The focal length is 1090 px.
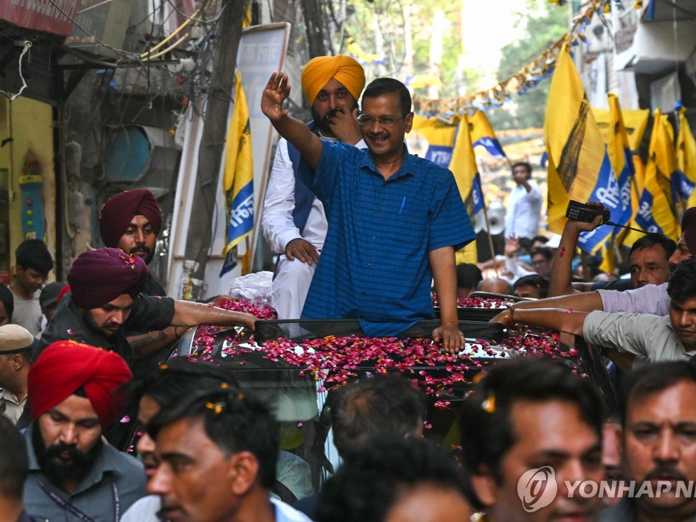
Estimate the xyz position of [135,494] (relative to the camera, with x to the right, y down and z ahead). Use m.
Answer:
(-0.76, 0.83, 3.87)

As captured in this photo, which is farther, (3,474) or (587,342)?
(587,342)

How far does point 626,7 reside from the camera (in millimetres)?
19325

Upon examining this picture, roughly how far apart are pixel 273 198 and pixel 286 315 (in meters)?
0.95

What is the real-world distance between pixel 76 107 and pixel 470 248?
4782 millimetres

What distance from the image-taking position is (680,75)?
17771 mm

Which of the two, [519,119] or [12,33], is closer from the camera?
[12,33]

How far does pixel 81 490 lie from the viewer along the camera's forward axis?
378 cm

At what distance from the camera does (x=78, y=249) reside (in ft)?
41.1

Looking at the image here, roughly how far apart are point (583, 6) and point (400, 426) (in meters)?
8.75

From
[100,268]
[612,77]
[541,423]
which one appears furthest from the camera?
[612,77]

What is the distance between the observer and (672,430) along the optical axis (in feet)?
9.99

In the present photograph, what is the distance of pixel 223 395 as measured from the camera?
119 inches

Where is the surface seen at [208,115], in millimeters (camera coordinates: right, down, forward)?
(-1289, -1340, 10050)

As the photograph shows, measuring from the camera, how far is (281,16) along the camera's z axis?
619 inches

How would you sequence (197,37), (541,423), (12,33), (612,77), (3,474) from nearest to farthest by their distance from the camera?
1. (541,423)
2. (3,474)
3. (12,33)
4. (197,37)
5. (612,77)

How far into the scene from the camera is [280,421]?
410 centimetres

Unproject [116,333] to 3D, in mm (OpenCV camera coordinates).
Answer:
(-1007, 316, 4741)

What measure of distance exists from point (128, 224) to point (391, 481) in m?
3.69

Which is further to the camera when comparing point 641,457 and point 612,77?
point 612,77

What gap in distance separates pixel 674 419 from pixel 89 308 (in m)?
2.49

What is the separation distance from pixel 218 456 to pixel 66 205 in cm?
954

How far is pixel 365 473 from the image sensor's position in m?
2.54
